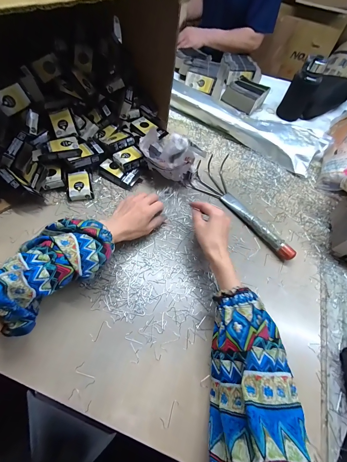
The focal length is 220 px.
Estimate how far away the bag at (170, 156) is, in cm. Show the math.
Endpoints: (138, 146), (194, 160)
Physical size: about 14.0 cm
Size in pixels = sqrt((194 - 138)^2 + (160 - 146)^2) = 58 px
Distance from the camera = focal length * physical size / size in pixels = 220 * 14.0 / 58 = 53.1 cm
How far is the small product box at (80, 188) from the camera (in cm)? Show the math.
Endpoints: (80, 171), (80, 200)
Physical size: about 6.8 cm
Size in pixels = 200 - 171 = 29 px
Distance from the camera = focal length * physical size / size in pixels = 220 * 6.8 / 29 = 51.6 cm
